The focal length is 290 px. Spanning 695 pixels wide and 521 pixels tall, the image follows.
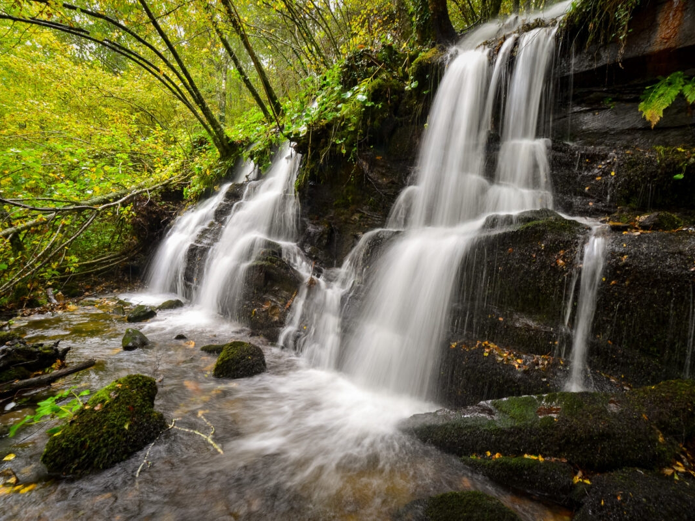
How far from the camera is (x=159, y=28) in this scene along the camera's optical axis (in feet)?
18.8

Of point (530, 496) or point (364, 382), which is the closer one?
point (530, 496)

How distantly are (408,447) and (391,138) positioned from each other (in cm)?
558

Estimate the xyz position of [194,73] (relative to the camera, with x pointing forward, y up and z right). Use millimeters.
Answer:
(12294, 8051, -6619)

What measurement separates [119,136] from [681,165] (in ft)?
43.7

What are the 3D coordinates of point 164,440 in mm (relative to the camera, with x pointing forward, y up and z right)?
(2577, -1630, -1664)

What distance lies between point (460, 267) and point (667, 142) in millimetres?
3463

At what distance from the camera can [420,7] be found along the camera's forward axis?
7381mm

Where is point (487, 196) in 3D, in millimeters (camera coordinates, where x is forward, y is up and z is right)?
(5215, 1113, 2415)

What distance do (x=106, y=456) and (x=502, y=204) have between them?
19.2 feet

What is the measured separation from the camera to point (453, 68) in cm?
603

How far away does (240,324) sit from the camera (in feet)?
20.6

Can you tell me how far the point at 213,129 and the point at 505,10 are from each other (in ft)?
35.2

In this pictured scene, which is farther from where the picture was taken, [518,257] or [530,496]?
[518,257]

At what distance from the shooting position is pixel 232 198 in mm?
9238

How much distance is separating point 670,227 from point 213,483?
5.08m

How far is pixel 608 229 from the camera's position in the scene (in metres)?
3.13

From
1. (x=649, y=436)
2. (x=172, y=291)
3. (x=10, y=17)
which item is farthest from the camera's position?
(x=172, y=291)

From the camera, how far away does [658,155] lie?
3.93 metres

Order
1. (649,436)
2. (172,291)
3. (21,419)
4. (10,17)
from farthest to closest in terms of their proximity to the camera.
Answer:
1. (172,291)
2. (10,17)
3. (21,419)
4. (649,436)

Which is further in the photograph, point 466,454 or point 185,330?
point 185,330

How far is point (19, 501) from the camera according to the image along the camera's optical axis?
6.16ft

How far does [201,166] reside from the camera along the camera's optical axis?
1040cm
